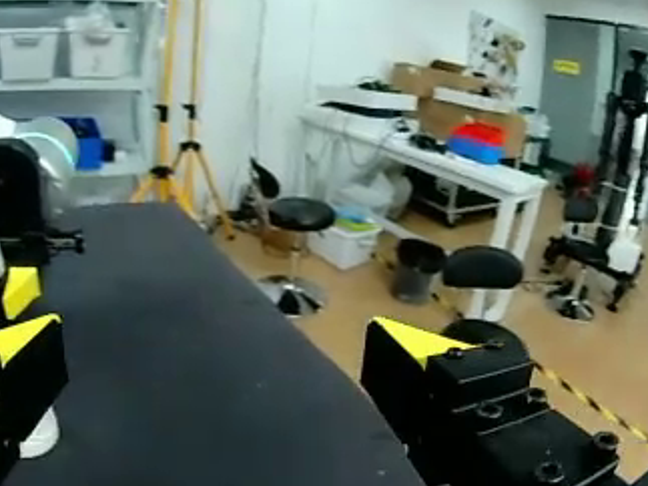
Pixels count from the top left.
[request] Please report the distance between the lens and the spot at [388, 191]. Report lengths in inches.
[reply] 121.1 inches.
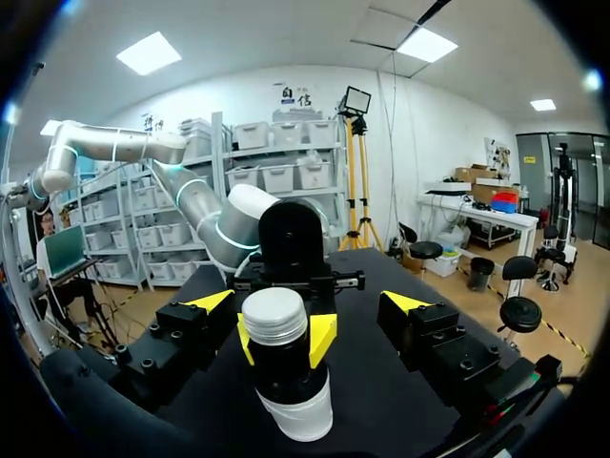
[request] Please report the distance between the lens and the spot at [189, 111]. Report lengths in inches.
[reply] 74.6 inches.
